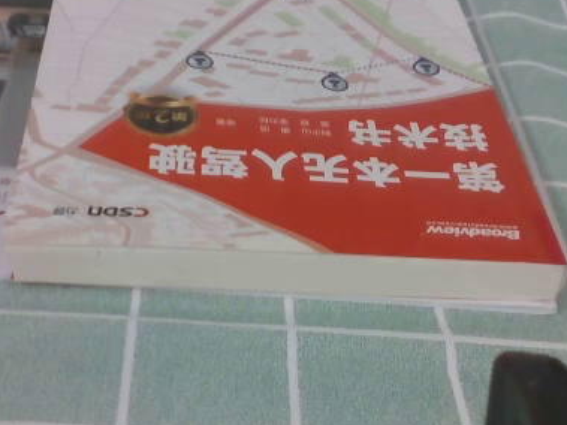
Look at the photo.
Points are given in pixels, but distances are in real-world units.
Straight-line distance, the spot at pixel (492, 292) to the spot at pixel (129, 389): 12.3cm.
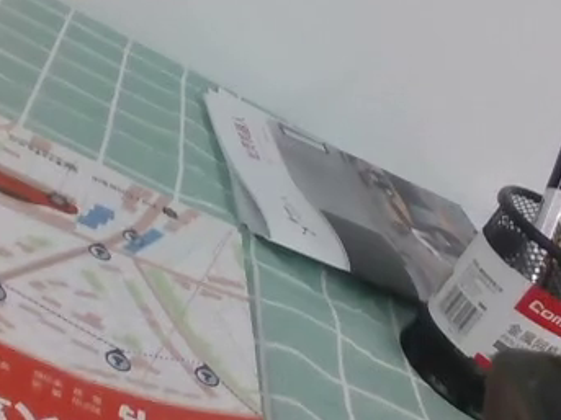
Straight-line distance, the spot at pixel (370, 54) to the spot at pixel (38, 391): 50.3cm.
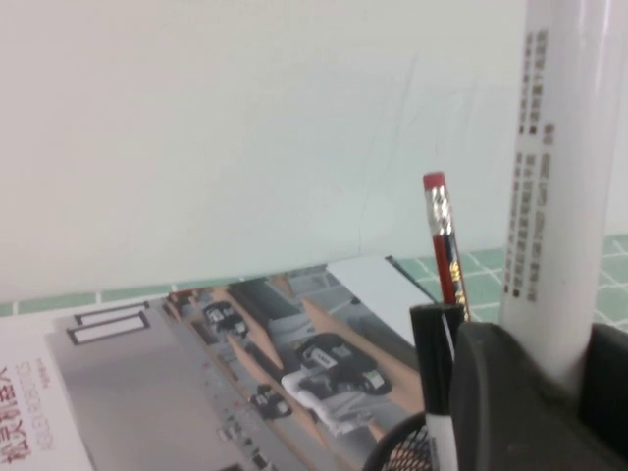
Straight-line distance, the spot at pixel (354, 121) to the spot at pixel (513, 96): 13.2cm.
